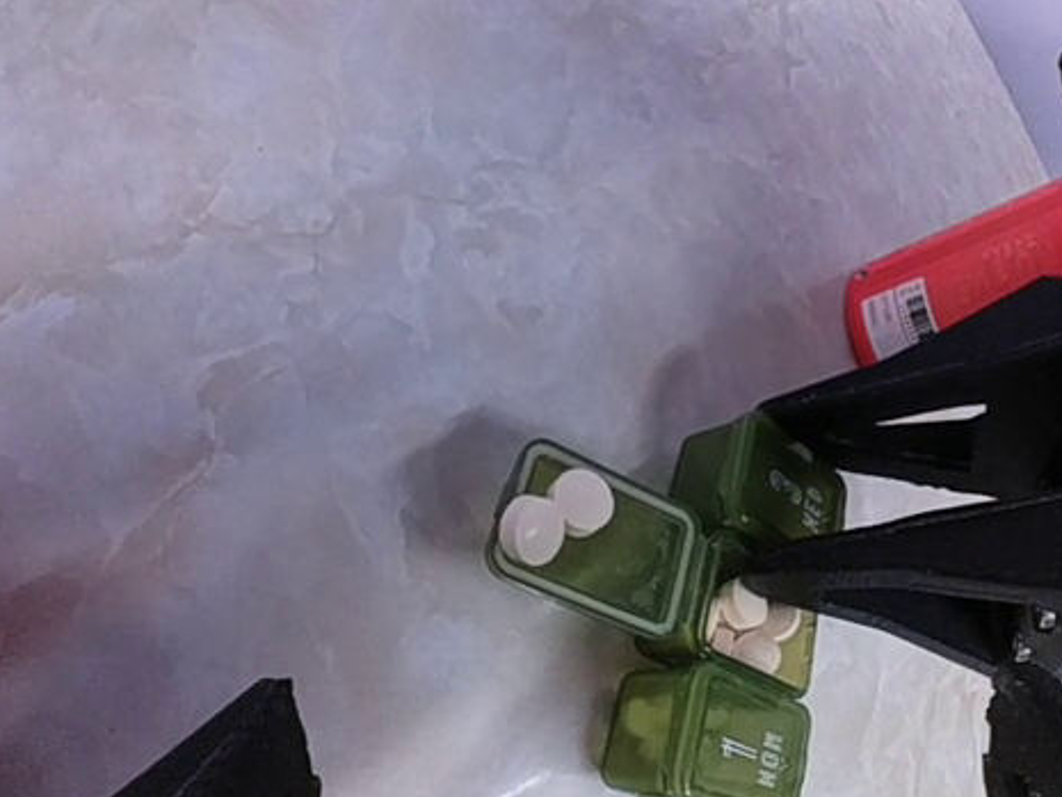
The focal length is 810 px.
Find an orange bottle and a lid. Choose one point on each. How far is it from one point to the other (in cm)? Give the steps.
Orange bottle: at (974, 270), depth ≈ 22.9 cm
Lid: at (604, 553), depth ≈ 14.6 cm
Difference in the image plane ≈ 12.3 cm
Depth difference = 22.9 - 14.6 = 8.3 cm
Straight-line distance = sqrt(difference in the image plane^2 + depth difference^2) = sqrt(12.3^2 + 8.3^2) = 14.8 cm
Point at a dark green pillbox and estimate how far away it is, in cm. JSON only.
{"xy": [709, 747], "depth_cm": 13.8}
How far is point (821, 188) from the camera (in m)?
0.283
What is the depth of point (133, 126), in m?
0.127
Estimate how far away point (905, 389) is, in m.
0.169
